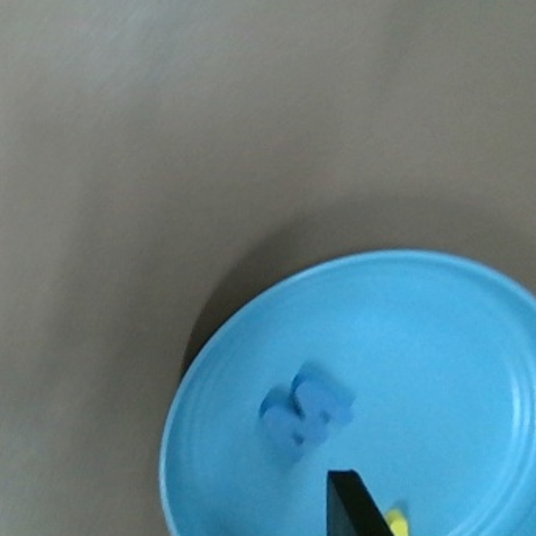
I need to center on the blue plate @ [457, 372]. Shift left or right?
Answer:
Looks like right.
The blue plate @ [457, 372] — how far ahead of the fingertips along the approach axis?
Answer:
Around 12.1 centimeters forward.
